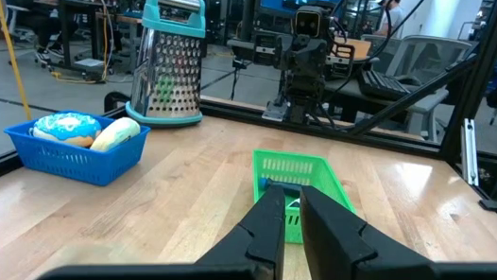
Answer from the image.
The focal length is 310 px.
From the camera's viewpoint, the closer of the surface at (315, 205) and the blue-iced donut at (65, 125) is the surface at (315, 205).
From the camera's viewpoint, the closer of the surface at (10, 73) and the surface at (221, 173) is the surface at (221, 173).
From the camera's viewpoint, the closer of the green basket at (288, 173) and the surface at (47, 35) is the green basket at (288, 173).
